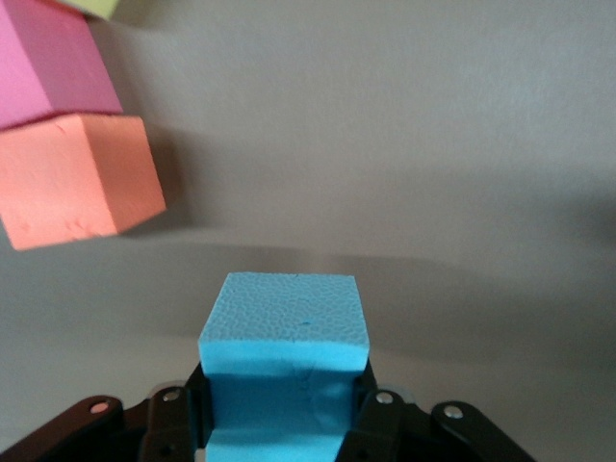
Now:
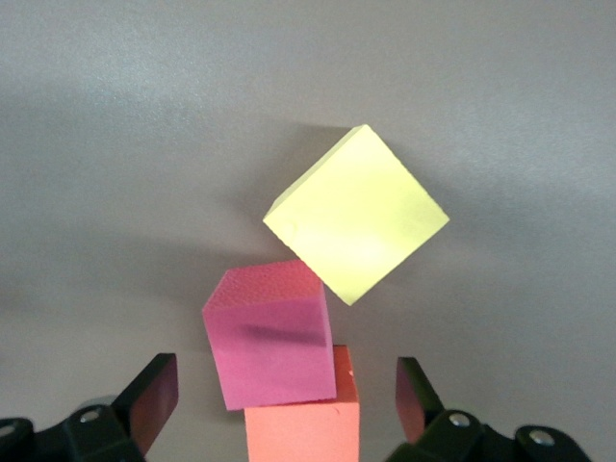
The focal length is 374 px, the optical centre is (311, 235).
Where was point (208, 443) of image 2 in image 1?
[42, 257]
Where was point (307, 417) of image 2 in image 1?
[36, 143]
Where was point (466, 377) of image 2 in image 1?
[280, 141]
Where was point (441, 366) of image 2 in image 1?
[249, 130]
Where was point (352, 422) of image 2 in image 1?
[80, 140]
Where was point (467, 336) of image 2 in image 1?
[267, 87]
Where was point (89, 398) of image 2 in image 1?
out of view
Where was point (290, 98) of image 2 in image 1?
out of view
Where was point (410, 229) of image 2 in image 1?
out of view
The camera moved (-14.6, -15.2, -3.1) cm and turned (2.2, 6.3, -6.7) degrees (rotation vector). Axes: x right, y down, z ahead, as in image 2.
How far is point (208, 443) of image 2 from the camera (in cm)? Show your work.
Same point in image 1: (42, 257)
Lens distortion: small
Without the rotation = (42, 257) rotated by (-2.2, -6.3, 6.7) degrees = (-28, 237)
Parallax in x = -28 - 208 = -236 px
Pixels from centre = -28 - 311 = -339 px
Depth = (focal length * move right - pixels from centre * move ahead) / parallax = (374 * (-14.6) - (-339) * (-3.1)) / (-236) = (-5460.4 - 1050.9) / (-236) = -6511.3 / (-236) = 27.6 cm
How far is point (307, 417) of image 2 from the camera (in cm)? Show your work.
Same point in image 1: (36, 143)
Lens distortion: small
Without the rotation = (36, 143) rotated by (-2.2, -6.3, 6.7) degrees = (-16, 114)
Parallax in x = -16 - 307 = -323 px
Pixels from centre = -16 - 311 = -327 px
Depth = (focal length * move right - pixels from centre * move ahead) / parallax = (374 * (-14.6) - (-327) * (-3.1)) / (-323) = (-5460.4 - 1013.7) / (-323) = -6474.1 / (-323) = 20.0 cm
